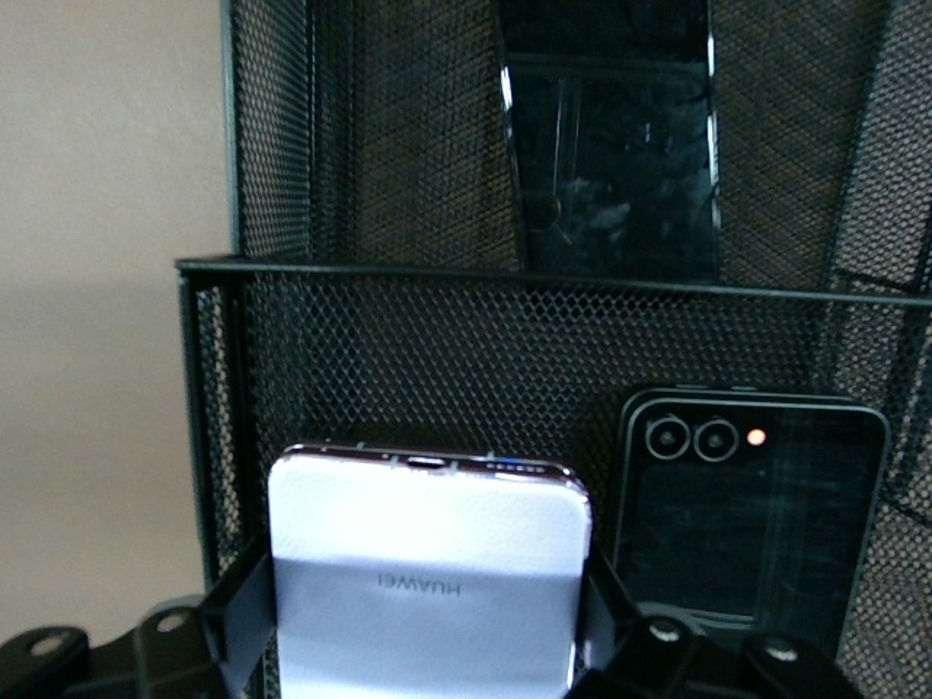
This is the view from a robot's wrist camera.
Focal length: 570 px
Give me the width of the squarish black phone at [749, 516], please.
Approx. 72 mm.
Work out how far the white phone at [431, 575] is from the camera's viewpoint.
Approx. 135 mm.
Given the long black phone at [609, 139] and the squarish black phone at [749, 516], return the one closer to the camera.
The squarish black phone.
